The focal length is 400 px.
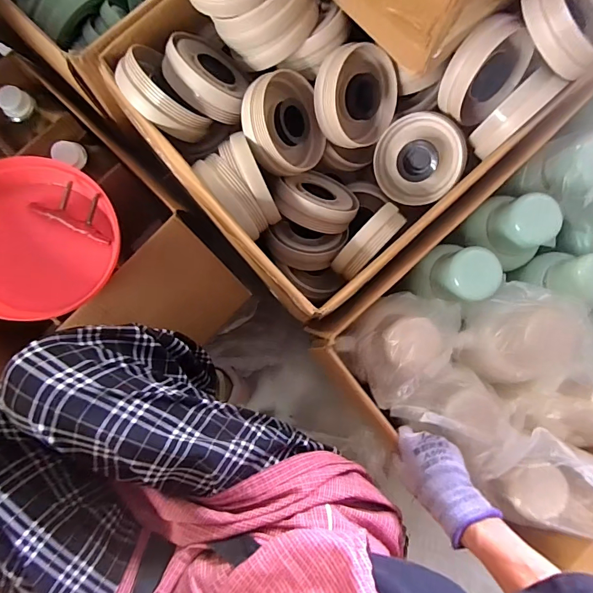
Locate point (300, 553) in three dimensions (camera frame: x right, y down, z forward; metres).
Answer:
(0.003, 0.211, 0.320)

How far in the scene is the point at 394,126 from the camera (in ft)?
2.03

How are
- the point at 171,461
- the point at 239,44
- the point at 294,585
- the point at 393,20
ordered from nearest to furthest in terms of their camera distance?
the point at 294,585
the point at 171,461
the point at 393,20
the point at 239,44

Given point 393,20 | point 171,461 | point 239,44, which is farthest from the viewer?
point 239,44

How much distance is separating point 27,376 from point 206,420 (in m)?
0.17

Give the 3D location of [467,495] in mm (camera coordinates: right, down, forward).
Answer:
(187, 218, 432)

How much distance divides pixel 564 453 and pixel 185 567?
484mm

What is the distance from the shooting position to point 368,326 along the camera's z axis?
1.940 feet

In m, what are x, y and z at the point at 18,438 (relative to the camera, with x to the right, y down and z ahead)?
(-0.286, 0.147, 0.400)

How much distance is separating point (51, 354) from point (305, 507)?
0.30 m

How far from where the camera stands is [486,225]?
0.65 meters

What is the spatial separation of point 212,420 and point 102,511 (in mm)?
162

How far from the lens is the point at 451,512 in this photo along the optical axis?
41.7 centimetres

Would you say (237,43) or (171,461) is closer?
(171,461)

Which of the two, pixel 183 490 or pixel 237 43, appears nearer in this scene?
pixel 183 490

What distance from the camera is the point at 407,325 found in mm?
548

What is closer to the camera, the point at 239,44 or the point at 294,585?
the point at 294,585

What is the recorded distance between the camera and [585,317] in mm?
544

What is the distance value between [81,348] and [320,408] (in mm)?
538

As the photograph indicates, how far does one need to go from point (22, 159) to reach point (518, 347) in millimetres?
748

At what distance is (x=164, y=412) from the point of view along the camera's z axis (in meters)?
0.40

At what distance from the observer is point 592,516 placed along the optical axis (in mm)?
478

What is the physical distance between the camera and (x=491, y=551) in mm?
385
